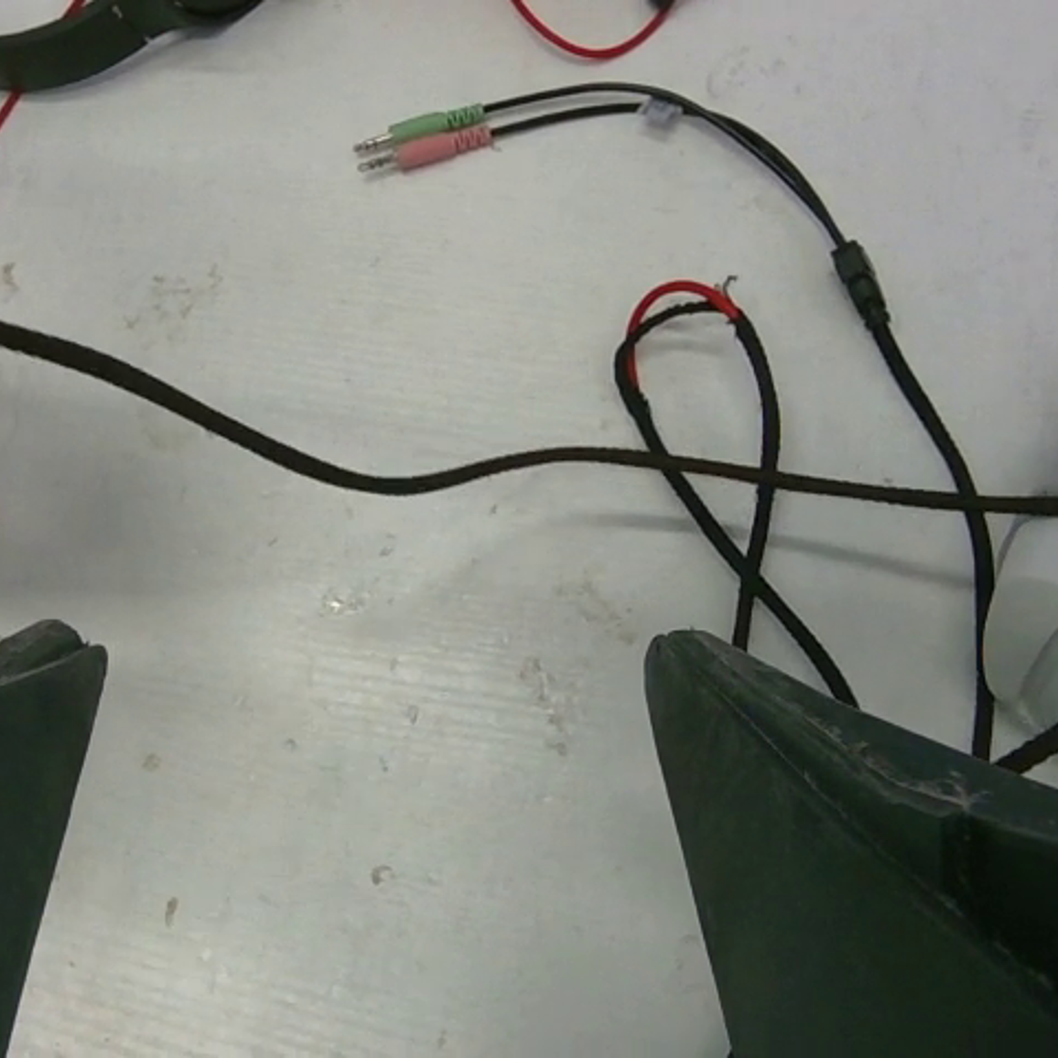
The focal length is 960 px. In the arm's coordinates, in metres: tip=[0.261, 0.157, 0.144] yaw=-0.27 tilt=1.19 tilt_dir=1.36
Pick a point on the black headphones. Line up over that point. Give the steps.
Black headphones: pixel (34, 60)
Where the gripper would land: (447, 734)
Error right in the image ≈ -0.148 m
Error up in the image ≈ 0.249 m
Image right, in the arm's axes = (cos(yaw), sin(yaw)) = (cos(-0.27), sin(-0.27)) = (0.964, -0.267)
Image up, in the arm's axes = (-sin(yaw), cos(yaw)) = (0.267, 0.964)
Move = error right * image right + error up * image up = -0.148 * (0.964, -0.267) + 0.249 * (0.267, 0.964) = (-0.076, 0.280) m
Goal = tip + move = (0.261, 0.157) + (-0.076, 0.280) = (0.185, 0.437) m
Distance to move = sqrt((-0.076)^2 + 0.280^2) = 0.290 m
Already lined up (within 0.02 m)? 0.290 >= 0.02, so no
